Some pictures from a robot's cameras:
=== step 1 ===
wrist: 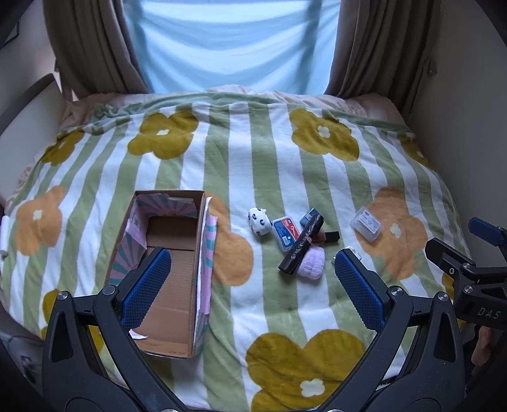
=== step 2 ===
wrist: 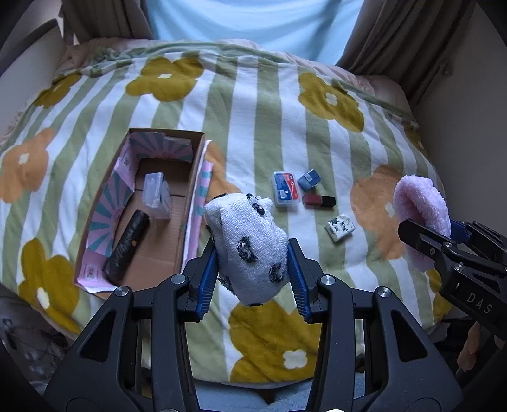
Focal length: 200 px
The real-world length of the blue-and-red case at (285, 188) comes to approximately 78 mm.
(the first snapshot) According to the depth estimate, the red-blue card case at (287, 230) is 425 mm from the camera.
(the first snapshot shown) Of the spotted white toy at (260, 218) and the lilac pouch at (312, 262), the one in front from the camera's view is the lilac pouch.
